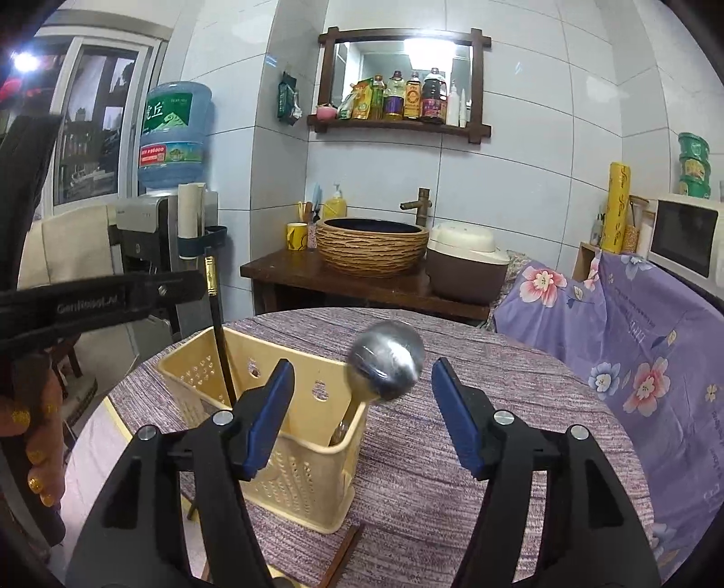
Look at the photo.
What depth does the camera see point (509, 218) at in centimeters? Number only.
Answer: 101.0
Which has the larger distance to the camera, point (415, 179) or point (158, 191)?
Answer: point (415, 179)
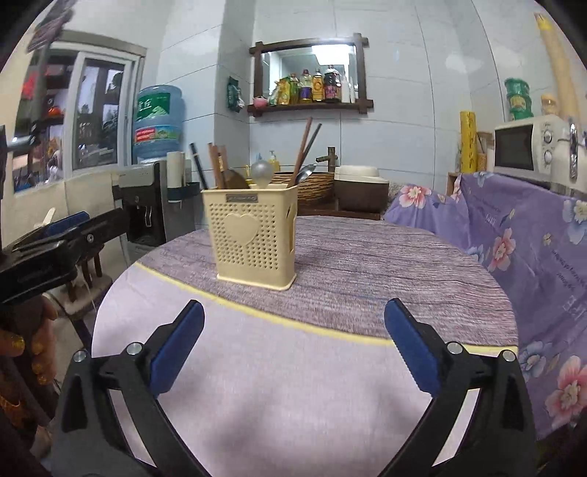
What depth does the camera see point (218, 118) at in centimeters? Number only.
Answer: 101.1
Which has the larger distance to the camera, point (283, 325) or point (309, 153)?
Answer: point (309, 153)
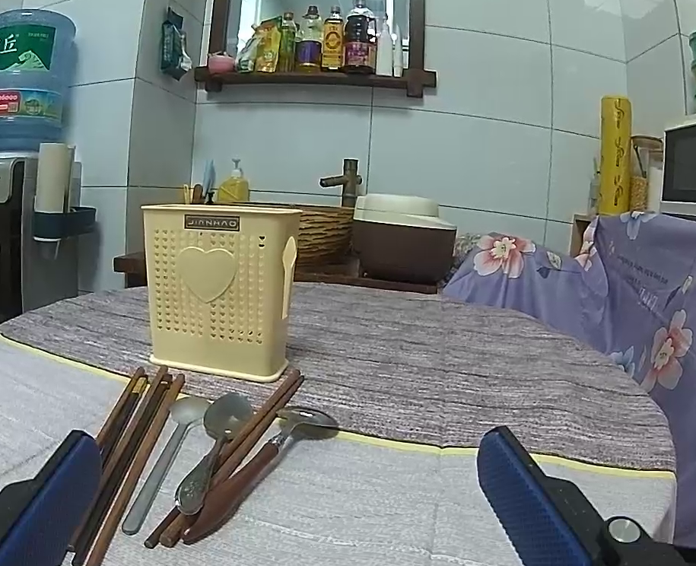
What depth does the camera see point (435, 37) at in centimeters? Number only.
Answer: 134.8
Which has the larger distance to the camera, point (552, 82) or point (487, 372)?
Answer: point (552, 82)
